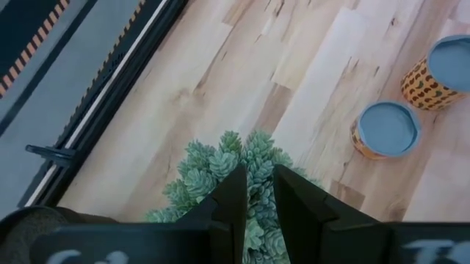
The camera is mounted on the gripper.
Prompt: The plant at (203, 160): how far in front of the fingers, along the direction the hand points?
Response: I'd say 8.6 cm.

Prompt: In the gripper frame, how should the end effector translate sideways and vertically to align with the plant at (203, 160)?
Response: Move 3.9 cm left and 3.4 cm down.

